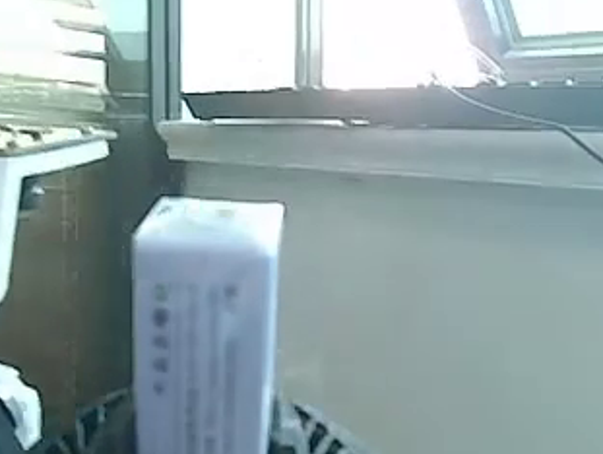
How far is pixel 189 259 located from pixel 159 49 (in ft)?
2.198

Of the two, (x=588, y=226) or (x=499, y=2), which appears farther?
(x=499, y=2)

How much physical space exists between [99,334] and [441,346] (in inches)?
12.46

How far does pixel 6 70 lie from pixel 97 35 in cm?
9.2

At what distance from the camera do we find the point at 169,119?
74.3cm

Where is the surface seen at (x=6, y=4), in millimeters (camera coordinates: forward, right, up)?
(703, -239, 180)

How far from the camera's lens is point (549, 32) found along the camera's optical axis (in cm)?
95.0

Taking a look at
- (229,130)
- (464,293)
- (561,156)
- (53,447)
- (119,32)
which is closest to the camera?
(53,447)

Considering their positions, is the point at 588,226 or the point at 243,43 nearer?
the point at 588,226

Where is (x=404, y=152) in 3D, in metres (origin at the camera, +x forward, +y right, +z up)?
(0.543, 0.063, 0.046)

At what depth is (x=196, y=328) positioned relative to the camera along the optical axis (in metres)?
0.104

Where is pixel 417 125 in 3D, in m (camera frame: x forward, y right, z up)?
(0.530, 0.070, 0.061)

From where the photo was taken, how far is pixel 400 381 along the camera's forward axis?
590 mm

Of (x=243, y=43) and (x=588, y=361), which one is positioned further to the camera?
(x=243, y=43)

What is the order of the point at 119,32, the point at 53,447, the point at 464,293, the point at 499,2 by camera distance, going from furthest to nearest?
1. the point at 499,2
2. the point at 119,32
3. the point at 464,293
4. the point at 53,447

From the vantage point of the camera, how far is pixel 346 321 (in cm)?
62.2

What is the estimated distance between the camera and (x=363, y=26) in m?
0.903

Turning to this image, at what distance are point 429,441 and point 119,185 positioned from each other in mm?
348

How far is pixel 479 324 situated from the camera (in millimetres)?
541

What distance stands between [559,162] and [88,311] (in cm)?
42.7

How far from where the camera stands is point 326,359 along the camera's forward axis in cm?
64.1

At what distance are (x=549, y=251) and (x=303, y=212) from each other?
0.656ft

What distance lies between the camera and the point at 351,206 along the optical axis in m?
0.608
